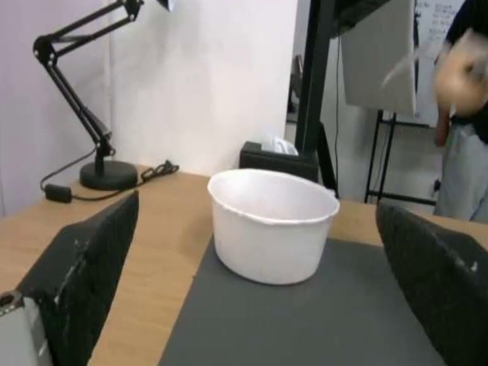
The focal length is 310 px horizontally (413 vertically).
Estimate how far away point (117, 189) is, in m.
0.764
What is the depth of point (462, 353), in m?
0.089
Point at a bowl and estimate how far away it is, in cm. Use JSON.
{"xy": [274, 226], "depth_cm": 44.0}
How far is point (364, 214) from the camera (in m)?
0.792
